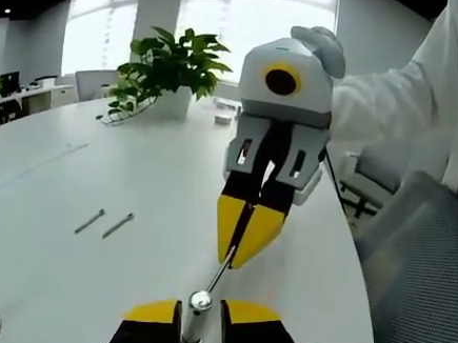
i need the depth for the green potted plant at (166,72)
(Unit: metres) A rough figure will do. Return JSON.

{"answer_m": 0.67}

